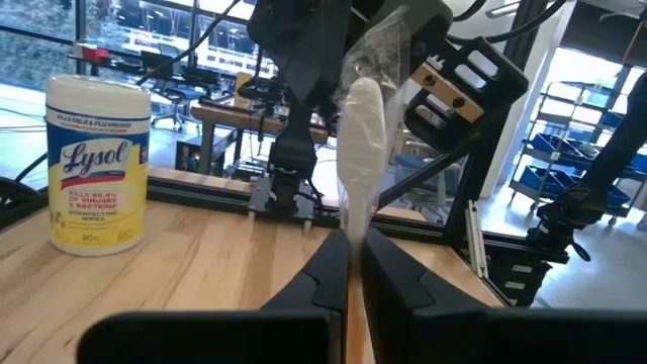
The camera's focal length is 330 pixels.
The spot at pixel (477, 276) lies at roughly 1.9 feet from the camera.
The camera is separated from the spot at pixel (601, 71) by 13.9 feet.
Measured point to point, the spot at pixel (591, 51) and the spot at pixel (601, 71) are 1.0 feet apart.
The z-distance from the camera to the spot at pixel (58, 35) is 13.2 feet.
